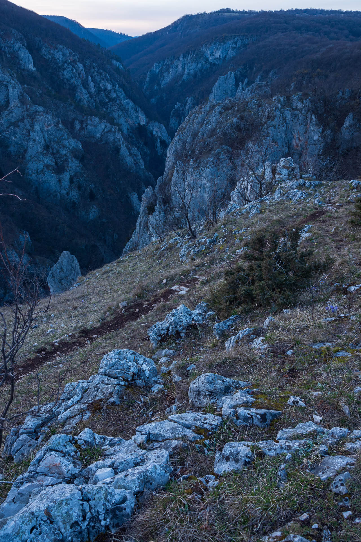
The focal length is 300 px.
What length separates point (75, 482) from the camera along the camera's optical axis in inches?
83.2

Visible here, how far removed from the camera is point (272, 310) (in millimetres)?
4883

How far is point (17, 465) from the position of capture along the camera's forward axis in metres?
2.69

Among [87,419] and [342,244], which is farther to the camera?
[342,244]

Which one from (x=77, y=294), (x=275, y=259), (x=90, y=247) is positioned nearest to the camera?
(x=275, y=259)

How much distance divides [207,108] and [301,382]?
168ft

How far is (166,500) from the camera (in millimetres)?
1843

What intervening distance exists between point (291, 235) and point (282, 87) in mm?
51967

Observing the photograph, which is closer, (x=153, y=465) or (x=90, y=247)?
(x=153, y=465)

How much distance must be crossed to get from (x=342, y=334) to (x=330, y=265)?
2.53 m

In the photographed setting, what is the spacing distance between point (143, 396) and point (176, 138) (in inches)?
2012

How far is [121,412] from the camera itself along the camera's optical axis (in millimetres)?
3090

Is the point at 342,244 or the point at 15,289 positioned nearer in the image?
the point at 15,289

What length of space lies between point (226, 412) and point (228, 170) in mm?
36144

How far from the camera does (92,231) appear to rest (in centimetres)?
6362

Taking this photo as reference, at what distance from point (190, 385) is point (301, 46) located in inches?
3754

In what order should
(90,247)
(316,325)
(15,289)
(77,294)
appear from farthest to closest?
(90,247)
(77,294)
(316,325)
(15,289)

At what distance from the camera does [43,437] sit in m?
2.97

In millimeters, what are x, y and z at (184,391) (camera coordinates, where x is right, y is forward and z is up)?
(47, 3238, -1283)

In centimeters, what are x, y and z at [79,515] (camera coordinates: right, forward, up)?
(-57, 172, -139)

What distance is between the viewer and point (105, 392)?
3350 millimetres

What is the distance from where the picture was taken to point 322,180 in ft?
54.7

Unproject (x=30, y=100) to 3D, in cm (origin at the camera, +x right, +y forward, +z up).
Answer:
(-3091, 6259, 3521)
